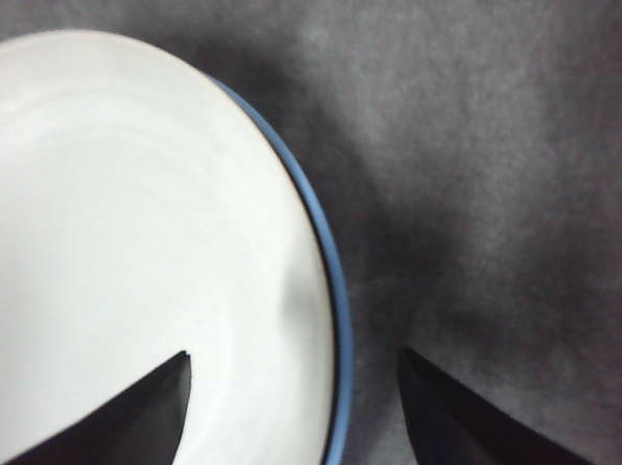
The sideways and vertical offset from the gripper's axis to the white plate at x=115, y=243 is 67 millimetres to the left and 11 millimetres up.
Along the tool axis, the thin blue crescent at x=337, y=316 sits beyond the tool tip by 9 millimetres.
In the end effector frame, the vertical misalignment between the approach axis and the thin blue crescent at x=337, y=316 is 9 millimetres up.
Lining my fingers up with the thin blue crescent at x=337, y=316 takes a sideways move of 11 millimetres to the right.
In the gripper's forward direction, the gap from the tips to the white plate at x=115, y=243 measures 64 millimetres.
